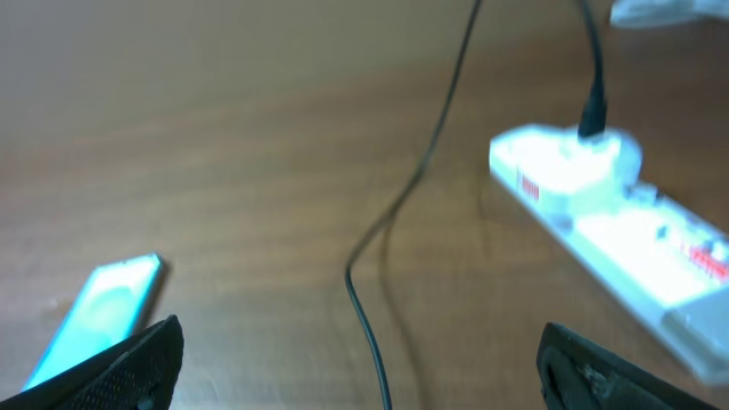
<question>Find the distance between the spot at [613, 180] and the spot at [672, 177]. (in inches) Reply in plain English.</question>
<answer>Approximately 3.9 inches.</answer>
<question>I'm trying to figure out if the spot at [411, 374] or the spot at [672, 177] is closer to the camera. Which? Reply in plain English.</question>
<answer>The spot at [411, 374] is nearer the lens.</answer>
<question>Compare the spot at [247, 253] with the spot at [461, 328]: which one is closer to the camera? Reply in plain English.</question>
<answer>Looks like the spot at [461, 328].</answer>
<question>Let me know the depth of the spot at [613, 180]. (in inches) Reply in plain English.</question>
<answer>I'd say 8.5 inches.</answer>
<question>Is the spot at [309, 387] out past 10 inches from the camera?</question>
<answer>no</answer>
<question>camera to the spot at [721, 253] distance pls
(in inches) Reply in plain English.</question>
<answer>Maybe 7.6 inches.</answer>
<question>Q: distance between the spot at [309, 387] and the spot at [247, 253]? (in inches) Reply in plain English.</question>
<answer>About 5.3 inches apart.</answer>
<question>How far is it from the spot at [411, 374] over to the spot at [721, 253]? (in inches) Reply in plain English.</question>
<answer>approx 7.0 inches</answer>
